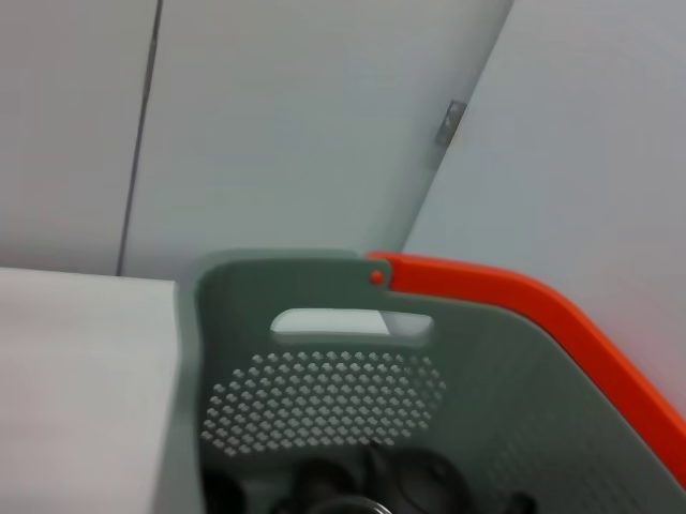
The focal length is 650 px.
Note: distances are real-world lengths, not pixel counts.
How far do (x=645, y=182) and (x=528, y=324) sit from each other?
113mm

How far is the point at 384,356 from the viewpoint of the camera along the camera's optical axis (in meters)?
0.426

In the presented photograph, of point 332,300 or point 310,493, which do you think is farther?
point 310,493

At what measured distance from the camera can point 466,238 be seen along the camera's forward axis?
0.580 meters

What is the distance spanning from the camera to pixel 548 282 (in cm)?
47.8

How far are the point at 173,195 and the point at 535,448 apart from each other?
1.164 feet

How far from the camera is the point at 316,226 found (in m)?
0.629

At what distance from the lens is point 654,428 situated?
35.2cm

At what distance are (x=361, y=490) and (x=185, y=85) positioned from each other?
0.329 meters

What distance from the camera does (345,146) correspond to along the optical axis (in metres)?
0.579

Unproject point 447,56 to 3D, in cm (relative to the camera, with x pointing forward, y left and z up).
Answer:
(55.1, -8.3, 17.3)

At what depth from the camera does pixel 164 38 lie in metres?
0.480

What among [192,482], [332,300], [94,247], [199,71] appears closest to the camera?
[192,482]

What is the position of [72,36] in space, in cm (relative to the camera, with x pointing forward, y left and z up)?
(46.3, 19.6, 15.8)

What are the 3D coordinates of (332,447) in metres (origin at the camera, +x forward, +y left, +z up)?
(0.455, 0.012, -0.130)

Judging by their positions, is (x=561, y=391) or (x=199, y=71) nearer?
(x=561, y=391)

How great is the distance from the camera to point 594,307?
1.422ft

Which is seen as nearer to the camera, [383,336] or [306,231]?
[383,336]

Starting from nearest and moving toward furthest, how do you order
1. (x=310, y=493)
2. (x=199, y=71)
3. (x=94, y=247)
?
(x=310, y=493), (x=199, y=71), (x=94, y=247)

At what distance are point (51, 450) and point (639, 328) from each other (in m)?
0.382

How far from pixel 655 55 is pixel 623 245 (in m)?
0.118

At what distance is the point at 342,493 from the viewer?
0.439 meters

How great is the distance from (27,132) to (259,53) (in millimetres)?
187
